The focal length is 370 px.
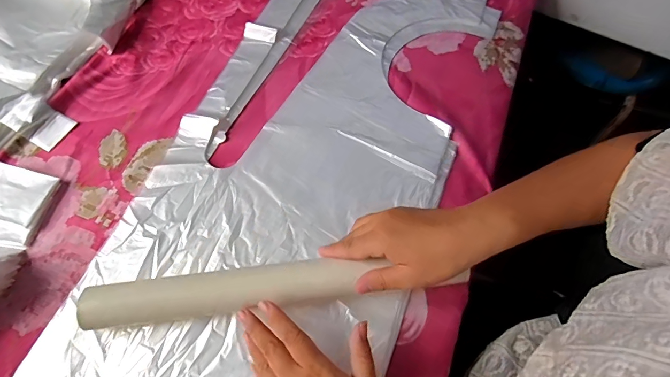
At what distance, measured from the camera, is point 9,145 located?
0.425 meters

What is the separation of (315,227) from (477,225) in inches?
6.66

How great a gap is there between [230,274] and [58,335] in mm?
174

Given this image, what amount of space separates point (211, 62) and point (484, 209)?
15.49 inches

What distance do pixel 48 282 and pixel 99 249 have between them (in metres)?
0.058

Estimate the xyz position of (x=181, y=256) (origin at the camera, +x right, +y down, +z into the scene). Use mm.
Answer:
(-163, 71, 387)

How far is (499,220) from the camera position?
312mm

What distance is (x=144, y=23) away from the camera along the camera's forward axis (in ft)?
1.715

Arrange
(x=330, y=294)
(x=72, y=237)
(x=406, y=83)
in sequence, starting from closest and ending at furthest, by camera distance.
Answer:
(x=330, y=294), (x=72, y=237), (x=406, y=83)

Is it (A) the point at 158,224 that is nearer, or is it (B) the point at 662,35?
(A) the point at 158,224

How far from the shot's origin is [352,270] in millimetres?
350

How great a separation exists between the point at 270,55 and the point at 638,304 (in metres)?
0.463

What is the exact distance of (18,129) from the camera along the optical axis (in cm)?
42.9

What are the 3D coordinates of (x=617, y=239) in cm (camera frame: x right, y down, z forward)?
(22.3, 4.0, 30.5)

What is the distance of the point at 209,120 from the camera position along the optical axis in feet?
1.449

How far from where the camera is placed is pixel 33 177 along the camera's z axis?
0.404m

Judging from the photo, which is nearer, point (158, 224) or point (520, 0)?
point (158, 224)

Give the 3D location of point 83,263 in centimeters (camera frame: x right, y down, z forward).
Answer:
(-26.7, 7.9, 38.3)

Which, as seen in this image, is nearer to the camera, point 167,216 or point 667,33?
point 167,216

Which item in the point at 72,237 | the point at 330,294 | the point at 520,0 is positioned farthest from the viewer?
the point at 520,0

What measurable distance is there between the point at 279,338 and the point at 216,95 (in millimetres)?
307

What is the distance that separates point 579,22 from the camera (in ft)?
2.243

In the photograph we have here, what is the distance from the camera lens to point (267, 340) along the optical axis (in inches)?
12.65
